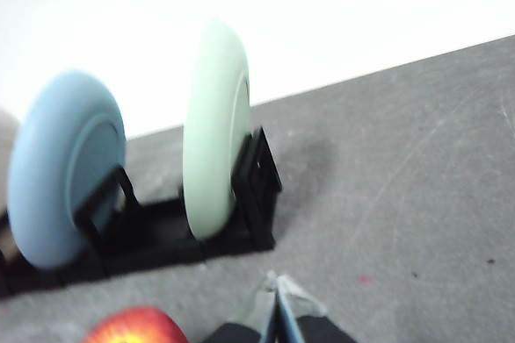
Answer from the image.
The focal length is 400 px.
Input: how far to the apple from gripper tips in each direction
Reply in plain English.
Output: Measured from the fingertips in the gripper frame, the apple lies 8.3 centimeters to the left, 8.5 centimeters down and 8.2 centimeters forward.
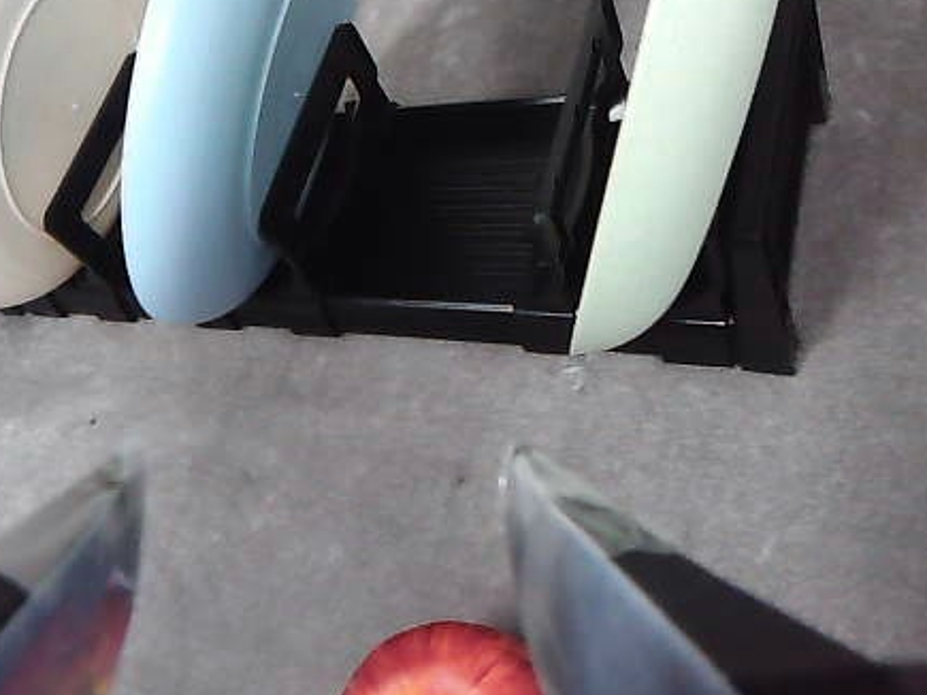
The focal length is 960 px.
Input: how far to the apple at pixel (450, 691) from gripper tips in each direction
Reply in plain English.
Output: Measured from the fingertips in the gripper frame, the apple at pixel (450, 691) lies 3.2 centimeters to the right, 11.7 centimeters down and 8.1 centimeters forward.
